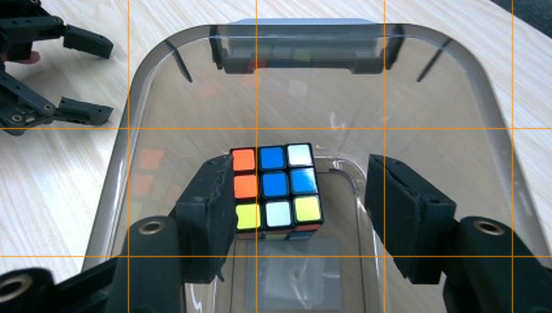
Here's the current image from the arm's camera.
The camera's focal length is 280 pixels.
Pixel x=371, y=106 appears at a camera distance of 18.4cm.
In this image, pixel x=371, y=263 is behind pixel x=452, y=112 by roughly 7.9cm.
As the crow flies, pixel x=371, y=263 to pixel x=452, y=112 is 13.1cm.
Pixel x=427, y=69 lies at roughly 14.5cm from the camera.
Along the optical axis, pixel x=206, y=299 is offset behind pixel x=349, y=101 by 2.8cm.
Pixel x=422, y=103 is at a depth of 15.7cm.
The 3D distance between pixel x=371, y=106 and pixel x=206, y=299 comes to 18.4cm.
